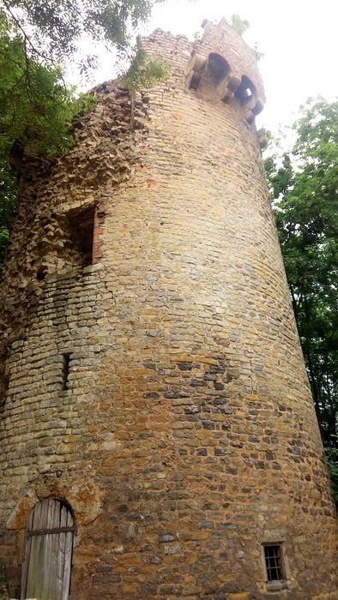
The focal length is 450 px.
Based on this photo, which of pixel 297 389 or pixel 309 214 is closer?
pixel 297 389

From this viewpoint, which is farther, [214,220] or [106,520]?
[214,220]

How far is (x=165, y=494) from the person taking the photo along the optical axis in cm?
539

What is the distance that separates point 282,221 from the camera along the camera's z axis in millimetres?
14500

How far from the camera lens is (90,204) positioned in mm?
7613

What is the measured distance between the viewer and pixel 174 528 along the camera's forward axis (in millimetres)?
5238

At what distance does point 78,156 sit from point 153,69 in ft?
6.73

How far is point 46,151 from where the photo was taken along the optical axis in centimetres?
827

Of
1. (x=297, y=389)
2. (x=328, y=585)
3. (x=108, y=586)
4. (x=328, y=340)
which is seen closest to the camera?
(x=108, y=586)

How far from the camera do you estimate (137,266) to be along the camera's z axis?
685cm

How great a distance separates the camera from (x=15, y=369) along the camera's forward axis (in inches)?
272

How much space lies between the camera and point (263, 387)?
6594mm

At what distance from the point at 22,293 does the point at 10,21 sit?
3938 mm

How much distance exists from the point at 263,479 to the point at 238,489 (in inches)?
17.0

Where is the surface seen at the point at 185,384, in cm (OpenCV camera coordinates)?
(23, 114, 611)

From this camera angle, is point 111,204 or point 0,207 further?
point 0,207

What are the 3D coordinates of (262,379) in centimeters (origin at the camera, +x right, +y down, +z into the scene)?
(138, 117, 665)

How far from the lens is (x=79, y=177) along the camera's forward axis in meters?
7.95

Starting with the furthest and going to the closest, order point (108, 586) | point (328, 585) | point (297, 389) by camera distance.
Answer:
point (297, 389), point (328, 585), point (108, 586)

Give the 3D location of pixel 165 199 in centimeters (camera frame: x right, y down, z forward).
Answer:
(-6, -167, 748)

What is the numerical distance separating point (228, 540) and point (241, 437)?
125 centimetres

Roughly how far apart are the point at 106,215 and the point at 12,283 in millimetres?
2108

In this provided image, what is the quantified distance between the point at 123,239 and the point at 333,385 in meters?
14.0
